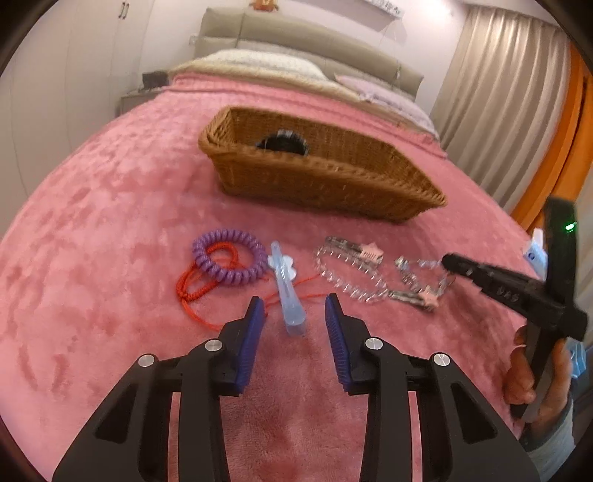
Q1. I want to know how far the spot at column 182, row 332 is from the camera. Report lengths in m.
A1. Around 0.113 meters.

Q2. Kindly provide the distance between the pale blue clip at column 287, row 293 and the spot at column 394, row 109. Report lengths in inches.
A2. That's roughly 56.9 inches.

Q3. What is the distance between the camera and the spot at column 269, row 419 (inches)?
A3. It's roughly 3.6 inches from the lens.

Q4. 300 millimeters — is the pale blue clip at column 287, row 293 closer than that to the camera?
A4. Yep.

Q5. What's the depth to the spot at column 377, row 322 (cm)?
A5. Looks like 15.6 centimeters.

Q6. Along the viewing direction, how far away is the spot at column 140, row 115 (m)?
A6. Looks like 0.369 meters.

